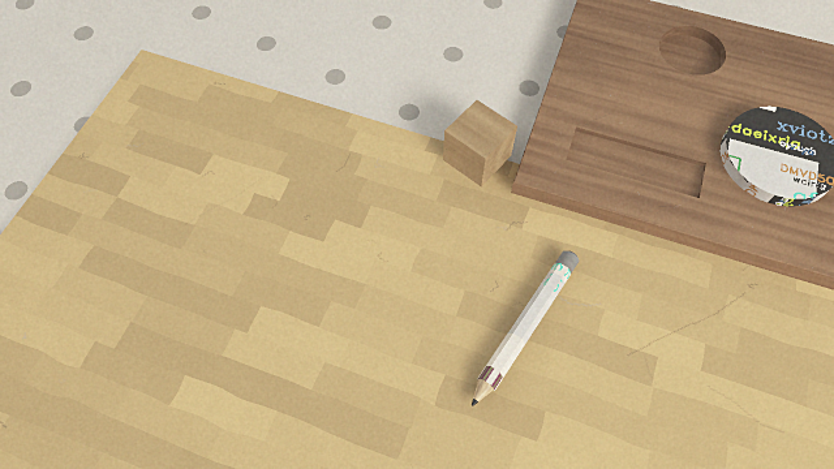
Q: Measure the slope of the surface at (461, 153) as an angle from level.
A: About 90°
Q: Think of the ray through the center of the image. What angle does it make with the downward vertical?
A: About 28°
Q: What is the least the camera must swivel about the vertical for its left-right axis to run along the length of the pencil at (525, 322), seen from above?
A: About 55°
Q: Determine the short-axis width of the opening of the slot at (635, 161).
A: About 22 mm
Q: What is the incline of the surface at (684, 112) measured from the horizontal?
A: About 0°
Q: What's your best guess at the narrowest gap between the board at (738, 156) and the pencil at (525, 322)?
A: About 25 mm
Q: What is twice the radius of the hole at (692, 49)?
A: About 36 mm
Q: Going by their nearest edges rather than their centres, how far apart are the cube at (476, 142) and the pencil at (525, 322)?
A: About 53 mm
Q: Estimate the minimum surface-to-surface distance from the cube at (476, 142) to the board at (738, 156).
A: About 6 mm
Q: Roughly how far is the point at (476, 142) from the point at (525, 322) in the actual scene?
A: About 89 mm
